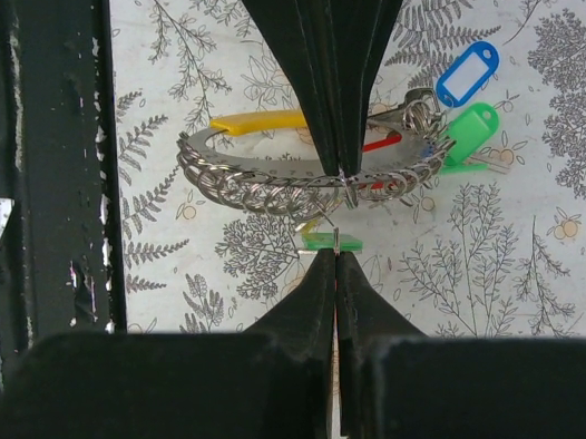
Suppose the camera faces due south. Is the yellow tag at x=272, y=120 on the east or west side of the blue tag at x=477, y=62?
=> east
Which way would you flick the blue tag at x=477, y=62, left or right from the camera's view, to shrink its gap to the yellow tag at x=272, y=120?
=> left
